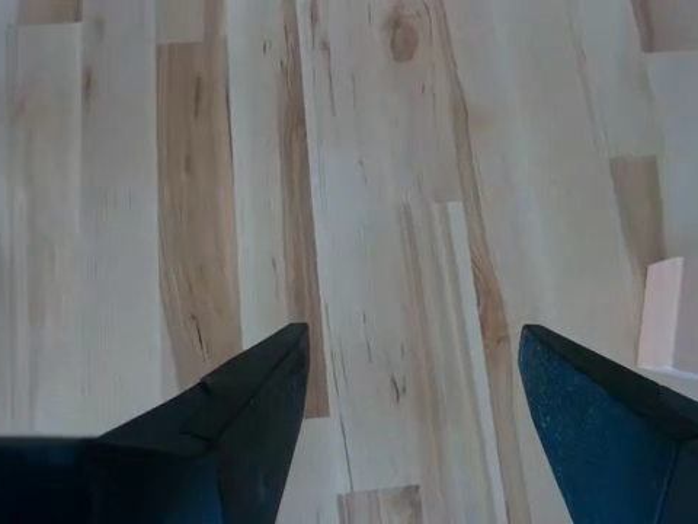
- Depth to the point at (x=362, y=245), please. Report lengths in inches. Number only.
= 10.5
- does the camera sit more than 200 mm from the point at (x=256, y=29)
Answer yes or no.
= yes
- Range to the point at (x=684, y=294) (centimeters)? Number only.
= 22.8
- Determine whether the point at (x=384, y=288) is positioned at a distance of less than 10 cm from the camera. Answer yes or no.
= no
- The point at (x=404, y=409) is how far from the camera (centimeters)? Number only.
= 24.8
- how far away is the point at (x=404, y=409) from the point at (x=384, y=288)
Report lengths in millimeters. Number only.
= 65
